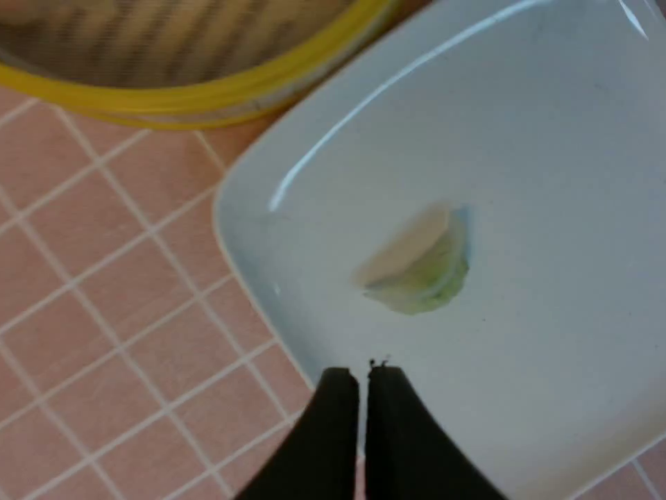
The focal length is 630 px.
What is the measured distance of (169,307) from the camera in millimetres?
316

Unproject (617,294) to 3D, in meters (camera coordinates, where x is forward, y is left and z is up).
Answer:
(0.321, -0.147, -0.023)

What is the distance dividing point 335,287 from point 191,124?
0.103m

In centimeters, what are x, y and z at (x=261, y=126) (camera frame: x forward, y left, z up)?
(30.5, 3.4, 6.0)

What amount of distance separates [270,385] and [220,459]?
47 mm

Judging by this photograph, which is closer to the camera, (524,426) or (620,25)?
(620,25)

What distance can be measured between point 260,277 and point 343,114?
0.086 metres

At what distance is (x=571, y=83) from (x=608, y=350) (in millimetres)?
138

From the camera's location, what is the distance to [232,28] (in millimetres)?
272

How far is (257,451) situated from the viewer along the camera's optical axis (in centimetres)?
32.6

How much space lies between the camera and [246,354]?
1.050 feet

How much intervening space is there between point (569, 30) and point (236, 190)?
6.93 inches

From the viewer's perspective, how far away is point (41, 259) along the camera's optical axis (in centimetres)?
31.0

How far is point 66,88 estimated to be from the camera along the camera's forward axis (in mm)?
232

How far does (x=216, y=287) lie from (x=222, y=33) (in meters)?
0.120

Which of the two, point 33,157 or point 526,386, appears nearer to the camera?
point 33,157

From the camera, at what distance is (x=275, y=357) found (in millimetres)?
321

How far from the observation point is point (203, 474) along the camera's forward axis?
0.327 m

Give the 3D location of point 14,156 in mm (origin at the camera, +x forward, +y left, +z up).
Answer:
(303, 150, 44)

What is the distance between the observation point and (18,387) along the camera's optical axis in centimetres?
31.8
